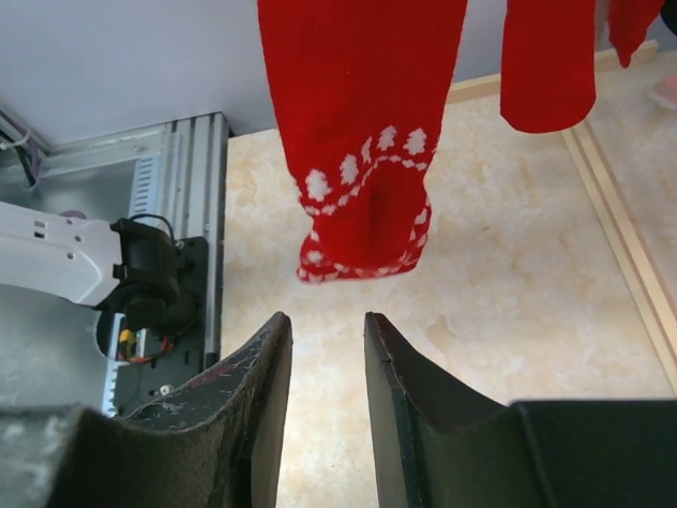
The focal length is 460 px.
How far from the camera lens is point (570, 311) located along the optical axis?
1.532 feet

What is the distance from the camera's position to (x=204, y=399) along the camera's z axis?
0.079m

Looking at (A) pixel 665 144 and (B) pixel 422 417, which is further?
(A) pixel 665 144

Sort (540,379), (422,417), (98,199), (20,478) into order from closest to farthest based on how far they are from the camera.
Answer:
(20,478)
(422,417)
(540,379)
(98,199)

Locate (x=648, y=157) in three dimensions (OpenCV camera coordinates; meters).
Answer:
(0.358, -0.112, 0.527)

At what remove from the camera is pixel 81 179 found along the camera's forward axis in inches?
26.75

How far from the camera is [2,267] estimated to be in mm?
355

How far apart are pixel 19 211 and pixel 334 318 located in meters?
0.308

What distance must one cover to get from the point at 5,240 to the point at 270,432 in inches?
13.53

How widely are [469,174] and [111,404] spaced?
1.608 ft

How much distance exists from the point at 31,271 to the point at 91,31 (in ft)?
1.152

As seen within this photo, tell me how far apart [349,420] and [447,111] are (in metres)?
0.405

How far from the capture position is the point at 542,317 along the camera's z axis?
1.542 ft

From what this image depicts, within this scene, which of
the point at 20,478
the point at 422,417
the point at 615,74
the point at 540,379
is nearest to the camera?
the point at 20,478

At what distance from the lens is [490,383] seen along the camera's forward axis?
0.452 meters

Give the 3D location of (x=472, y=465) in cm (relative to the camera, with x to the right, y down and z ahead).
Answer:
(1.4, 2.1, 4.6)

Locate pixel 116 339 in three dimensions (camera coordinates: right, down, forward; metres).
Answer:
(-0.262, 0.101, 0.546)

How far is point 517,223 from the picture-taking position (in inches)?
20.50

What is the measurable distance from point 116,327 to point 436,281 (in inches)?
15.00

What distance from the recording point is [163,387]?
0.497m

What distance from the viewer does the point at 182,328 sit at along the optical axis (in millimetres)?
518

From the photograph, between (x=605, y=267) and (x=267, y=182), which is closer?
(x=605, y=267)
